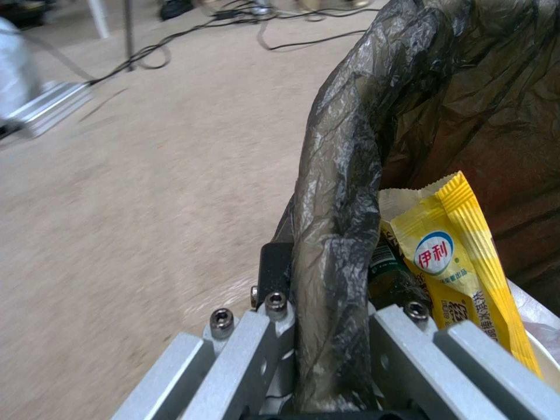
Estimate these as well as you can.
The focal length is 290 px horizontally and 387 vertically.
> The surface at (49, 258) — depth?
23.6 inches
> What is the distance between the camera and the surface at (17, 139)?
37.1 inches
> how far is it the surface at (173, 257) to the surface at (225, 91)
24.3 inches
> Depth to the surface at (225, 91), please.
41.0 inches
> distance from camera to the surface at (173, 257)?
22.5 inches
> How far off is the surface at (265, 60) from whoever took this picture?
46.7 inches
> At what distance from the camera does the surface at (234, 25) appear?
60.9 inches
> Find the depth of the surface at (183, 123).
36.1 inches
